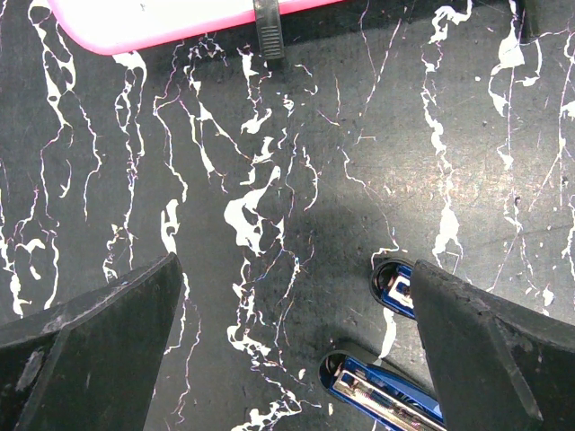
Prompt: Please identify which of pixel x=535, y=228 and pixel x=537, y=364 is nearest the camera. Answer in a sentence.
Response: It's pixel x=537, y=364.

Prompt: please estimate depth for pixel x=393, y=131
Report lengths in cm. A rough figure will do. Tell me briefly.
Response: Roughly 23 cm.

Prompt: i need the depth for pixel x=521, y=43
Report lengths in cm. A rough figure will do. Tell me briefly.
Response: 22 cm or so.

Prompt: Depth estimate for pixel x=438, y=263, please. Report lengths in cm. A rough figure will do. Answer in a sentence.
Response: That's 23 cm.

Prompt: Quick one: depth of pixel x=349, y=144? Report lengths in cm. A rough figure will do. Tell me briefly.
Response: Estimated at 24 cm.

